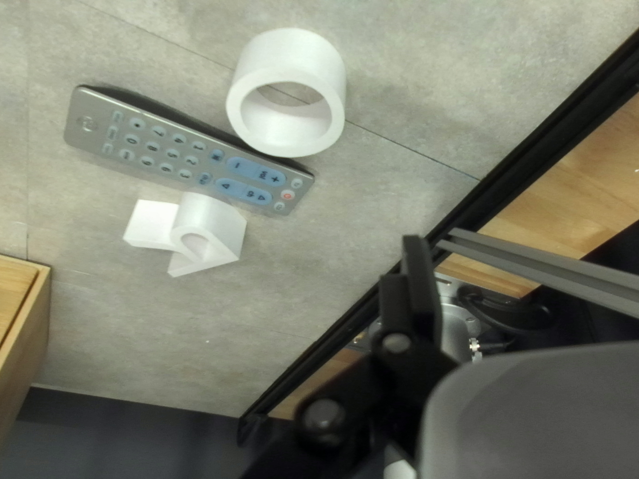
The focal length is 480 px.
- the white roll at column 289, row 55 physical width: 2.4 inches.
